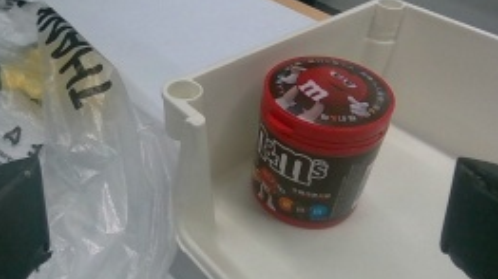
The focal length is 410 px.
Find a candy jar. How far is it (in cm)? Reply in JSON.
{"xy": [322, 141], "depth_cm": 18.9}
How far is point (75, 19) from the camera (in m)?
0.421
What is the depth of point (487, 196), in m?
0.077
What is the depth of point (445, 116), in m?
0.278
